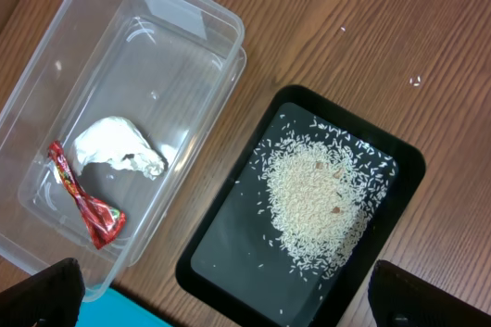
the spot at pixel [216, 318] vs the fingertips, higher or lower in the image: lower
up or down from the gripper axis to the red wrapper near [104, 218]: down
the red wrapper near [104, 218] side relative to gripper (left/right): left
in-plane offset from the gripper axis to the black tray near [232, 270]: 1 cm to the right; 21 cm down
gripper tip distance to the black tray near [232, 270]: 30 cm
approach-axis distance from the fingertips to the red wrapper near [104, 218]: 24 cm
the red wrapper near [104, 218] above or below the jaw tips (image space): above
